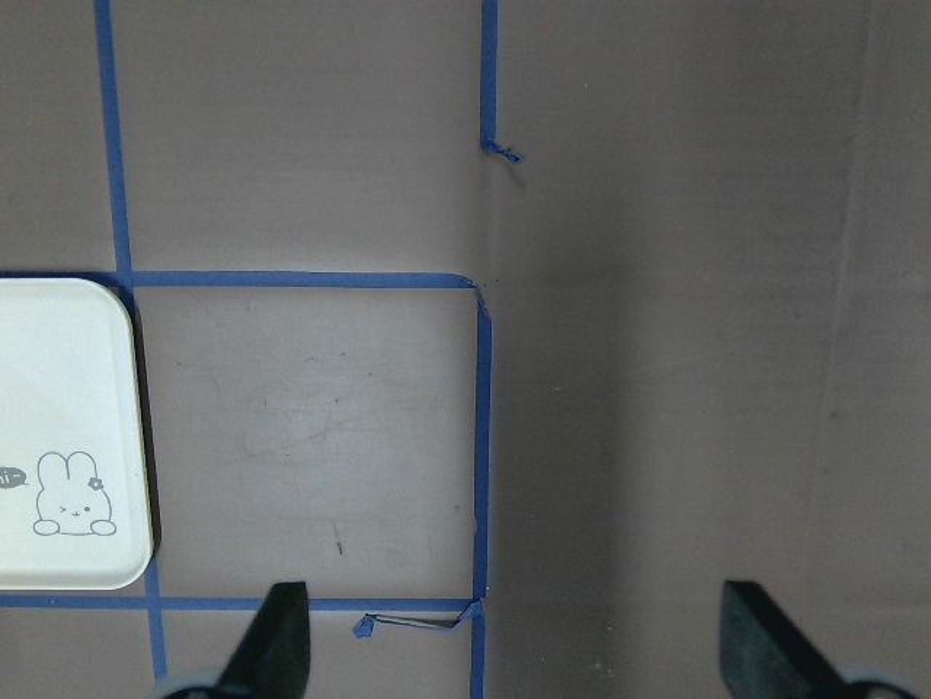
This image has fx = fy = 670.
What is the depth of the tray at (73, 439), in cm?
49.4
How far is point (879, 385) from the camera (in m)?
0.467
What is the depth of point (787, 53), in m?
0.423
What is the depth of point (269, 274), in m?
0.450
